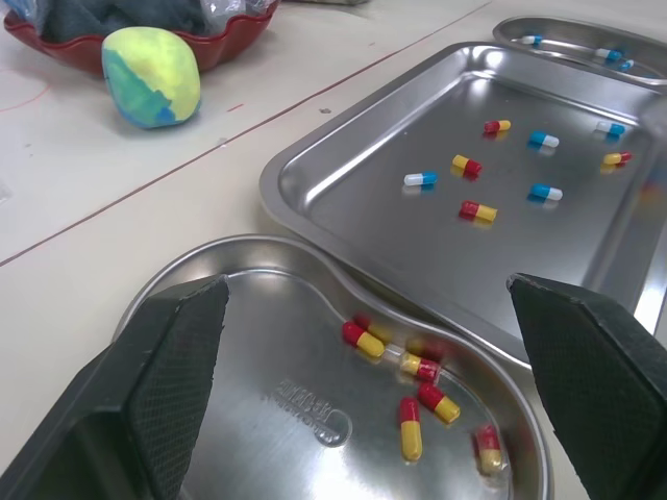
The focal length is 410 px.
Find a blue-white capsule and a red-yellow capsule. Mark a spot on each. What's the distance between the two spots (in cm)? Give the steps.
Blue-white capsule: pixel (545, 192), depth: about 26.5 cm
Red-yellow capsule: pixel (409, 410), depth: about 16.4 cm
Gap across the image: about 14.8 cm
Depth gap = 26.5 - 16.4 = 10.1 cm
Distance = sqrt(gap across the image^2 + depth gap^2) = sqrt(14.8^2 + 10.1^2) = 17.9 cm
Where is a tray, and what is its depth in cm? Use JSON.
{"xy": [331, 186], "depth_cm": 27.0}
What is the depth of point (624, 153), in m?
0.295
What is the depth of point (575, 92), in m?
0.355
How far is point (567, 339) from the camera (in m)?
0.076
